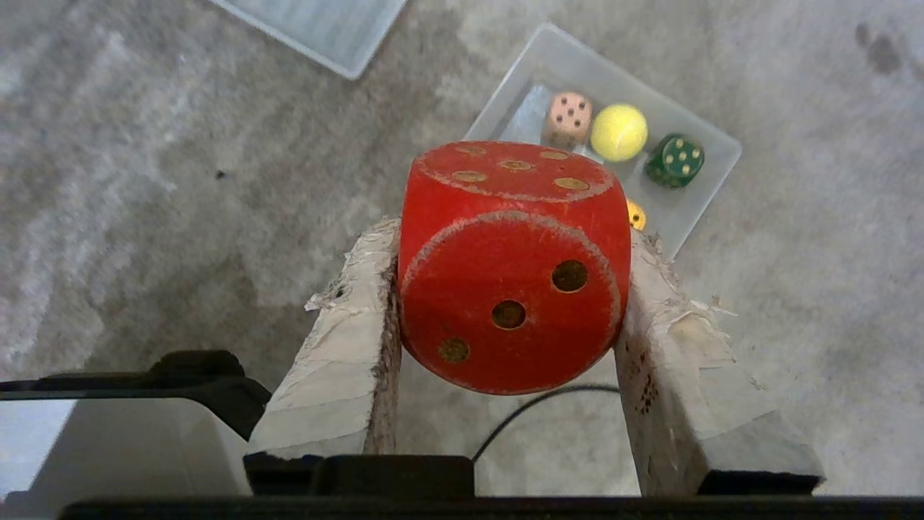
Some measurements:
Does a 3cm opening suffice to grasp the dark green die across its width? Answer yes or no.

No.

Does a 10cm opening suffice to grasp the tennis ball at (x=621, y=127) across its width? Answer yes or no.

Yes.

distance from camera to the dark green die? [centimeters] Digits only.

51.8

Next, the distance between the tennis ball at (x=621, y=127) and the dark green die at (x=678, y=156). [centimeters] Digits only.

7.3

